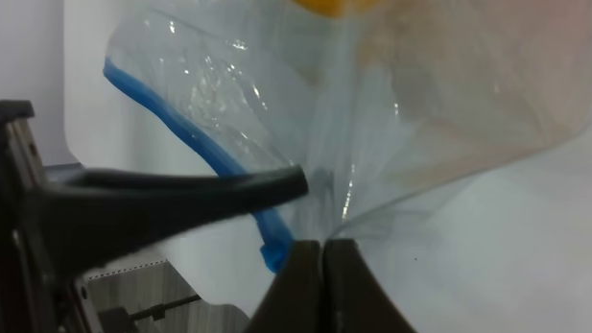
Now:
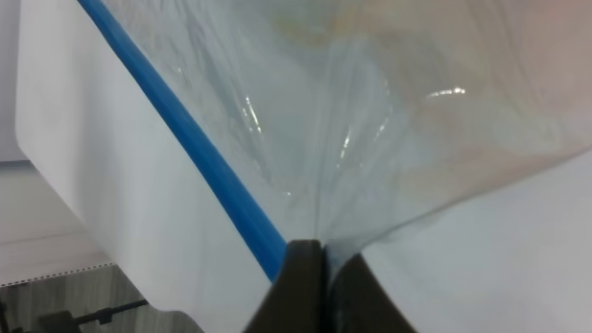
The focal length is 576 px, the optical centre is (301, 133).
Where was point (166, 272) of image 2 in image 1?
[215, 267]
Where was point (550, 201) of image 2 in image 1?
out of view
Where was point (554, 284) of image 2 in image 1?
out of view
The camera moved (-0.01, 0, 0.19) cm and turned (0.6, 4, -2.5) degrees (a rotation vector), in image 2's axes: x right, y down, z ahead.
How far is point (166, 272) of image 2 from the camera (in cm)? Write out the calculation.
Match in image 1: (215, 267)
Lens distortion: small
Without the rotation = (215, 267) rotated by (-0.6, -4, 2.5) degrees = (167, 270)
Disparity in y = 270 − 272 = -2 px, too small to triangulate
Depth by eye ≈ 41.2 cm
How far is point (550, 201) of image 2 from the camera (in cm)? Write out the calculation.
Match in image 1: out of view, so can't triangulate
Depth by eye ≈ 20.8 cm
